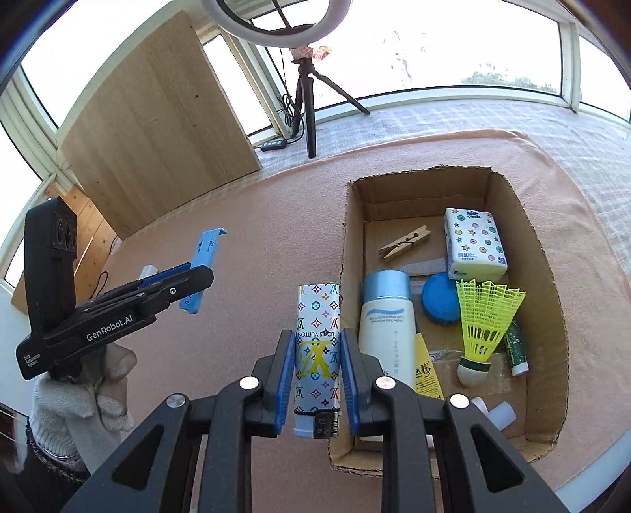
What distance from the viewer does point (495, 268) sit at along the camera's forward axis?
0.169m

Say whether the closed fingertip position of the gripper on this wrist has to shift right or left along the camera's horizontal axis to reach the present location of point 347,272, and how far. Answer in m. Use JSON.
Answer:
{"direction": "right", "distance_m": 0.024}

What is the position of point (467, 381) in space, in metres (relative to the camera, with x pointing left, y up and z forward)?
(-0.118, -0.083, 0.151)

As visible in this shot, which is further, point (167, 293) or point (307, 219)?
point (307, 219)

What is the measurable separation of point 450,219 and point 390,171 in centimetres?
15.4

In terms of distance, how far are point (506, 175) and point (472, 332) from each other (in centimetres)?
26.0

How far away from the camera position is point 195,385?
0.827 feet

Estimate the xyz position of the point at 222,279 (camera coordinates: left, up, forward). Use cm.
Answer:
(13.3, -0.7, 32.6)

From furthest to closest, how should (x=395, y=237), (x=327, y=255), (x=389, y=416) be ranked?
(x=327, y=255)
(x=395, y=237)
(x=389, y=416)

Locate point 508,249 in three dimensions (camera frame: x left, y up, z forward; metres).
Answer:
(-0.191, 0.024, 0.187)

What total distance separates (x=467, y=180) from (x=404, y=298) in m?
0.148

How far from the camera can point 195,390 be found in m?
0.249

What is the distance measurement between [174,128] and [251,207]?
0.863 ft

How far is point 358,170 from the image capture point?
34.6 cm

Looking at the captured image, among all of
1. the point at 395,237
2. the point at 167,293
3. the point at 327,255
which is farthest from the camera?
the point at 327,255

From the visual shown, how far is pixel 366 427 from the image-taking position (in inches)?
2.45

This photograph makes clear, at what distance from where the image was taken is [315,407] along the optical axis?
0.100m

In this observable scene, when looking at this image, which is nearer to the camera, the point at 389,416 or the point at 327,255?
the point at 389,416

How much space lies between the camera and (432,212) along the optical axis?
9.84 inches

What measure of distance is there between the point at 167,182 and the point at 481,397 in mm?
666

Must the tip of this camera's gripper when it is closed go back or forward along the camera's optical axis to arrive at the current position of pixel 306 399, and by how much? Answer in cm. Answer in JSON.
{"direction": "back", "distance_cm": 2.7}

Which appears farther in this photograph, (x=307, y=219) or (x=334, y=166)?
(x=334, y=166)

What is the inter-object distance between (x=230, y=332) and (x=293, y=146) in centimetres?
39.6

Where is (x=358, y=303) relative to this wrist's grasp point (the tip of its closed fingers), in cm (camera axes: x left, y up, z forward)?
(-3.6, 1.0, 8.3)

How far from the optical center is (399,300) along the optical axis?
192mm

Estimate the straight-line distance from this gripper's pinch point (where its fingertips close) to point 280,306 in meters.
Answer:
0.147

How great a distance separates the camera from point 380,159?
1.129ft
